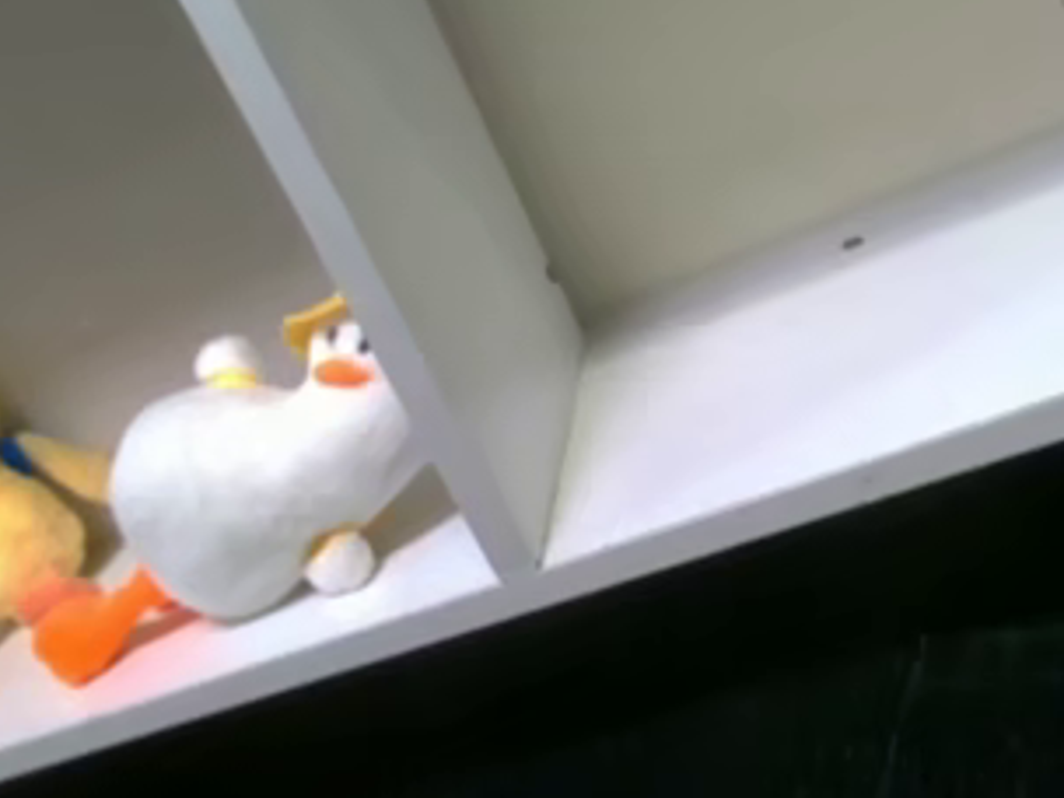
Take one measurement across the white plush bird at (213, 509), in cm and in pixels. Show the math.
Actual span: about 7.4 cm
Opposite edges: (172, 398), (252, 614)
Apparent span = sqrt((252 - 172)^2 + (614 - 398)^2) = 230 px
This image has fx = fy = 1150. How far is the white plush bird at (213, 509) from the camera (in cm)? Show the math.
Distance = focal length * actual span / apparent span = 1150 * 7.4 / 230 = 37.0 cm
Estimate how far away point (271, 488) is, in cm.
34.9
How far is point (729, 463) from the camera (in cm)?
32.7
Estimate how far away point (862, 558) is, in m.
0.416
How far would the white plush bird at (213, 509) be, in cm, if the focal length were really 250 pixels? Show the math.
Distance = focal length * actual span / apparent span = 250 * 7.4 / 230 = 8.0 cm
